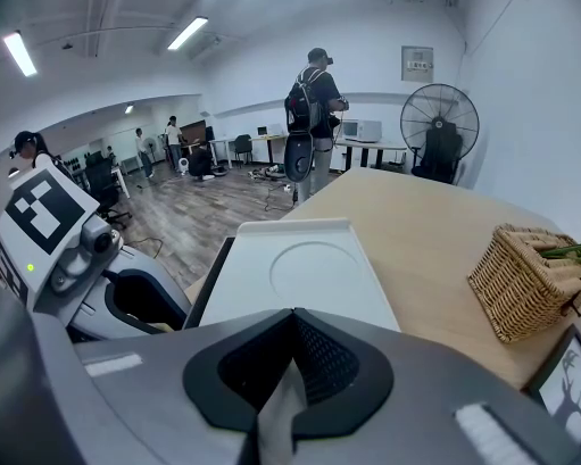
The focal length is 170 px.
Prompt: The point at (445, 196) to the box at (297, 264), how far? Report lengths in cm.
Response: My estimate is 59 cm.

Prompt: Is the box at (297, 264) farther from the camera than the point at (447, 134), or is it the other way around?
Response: The more distant is the point at (447, 134).

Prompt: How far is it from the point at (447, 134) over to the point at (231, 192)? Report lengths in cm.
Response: 310 cm or so.

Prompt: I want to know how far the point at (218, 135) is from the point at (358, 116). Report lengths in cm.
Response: They're about 394 cm apart.

